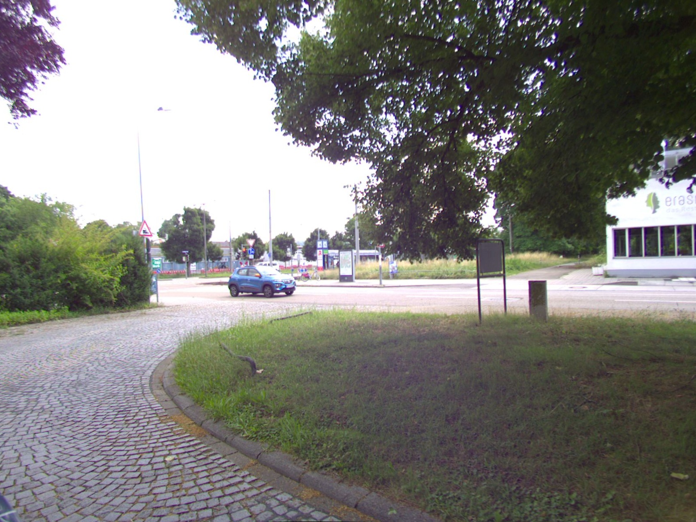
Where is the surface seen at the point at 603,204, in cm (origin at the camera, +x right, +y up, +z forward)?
(436, 94, 779)

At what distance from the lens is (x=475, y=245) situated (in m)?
9.03

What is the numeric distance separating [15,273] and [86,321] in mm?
2721

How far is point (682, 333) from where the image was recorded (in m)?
7.58

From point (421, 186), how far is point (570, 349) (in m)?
3.73

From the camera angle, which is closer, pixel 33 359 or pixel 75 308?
pixel 33 359

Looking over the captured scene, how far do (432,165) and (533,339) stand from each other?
3.42 meters

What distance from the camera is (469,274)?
99.3 feet

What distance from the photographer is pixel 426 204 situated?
8.97 m

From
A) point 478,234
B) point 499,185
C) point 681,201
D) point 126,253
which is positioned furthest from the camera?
point 681,201

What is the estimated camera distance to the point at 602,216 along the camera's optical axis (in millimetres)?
8041

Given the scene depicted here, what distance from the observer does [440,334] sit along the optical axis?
28.2 ft

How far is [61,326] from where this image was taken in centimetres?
1370

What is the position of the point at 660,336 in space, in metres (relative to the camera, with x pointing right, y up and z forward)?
(5.01, -1.19, 7.40)

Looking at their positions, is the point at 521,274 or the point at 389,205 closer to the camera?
the point at 389,205

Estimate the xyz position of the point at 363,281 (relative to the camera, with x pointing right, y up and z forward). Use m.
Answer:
(1.16, -1.59, 34.83)

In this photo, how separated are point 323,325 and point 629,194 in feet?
22.9

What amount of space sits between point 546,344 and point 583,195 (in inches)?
116

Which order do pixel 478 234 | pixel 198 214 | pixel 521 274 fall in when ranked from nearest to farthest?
1. pixel 478 234
2. pixel 521 274
3. pixel 198 214

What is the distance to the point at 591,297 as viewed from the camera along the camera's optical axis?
1804 centimetres

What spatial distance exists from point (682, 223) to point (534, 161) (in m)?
18.7

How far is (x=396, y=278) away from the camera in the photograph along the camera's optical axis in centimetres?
3280

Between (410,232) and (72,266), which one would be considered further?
(72,266)
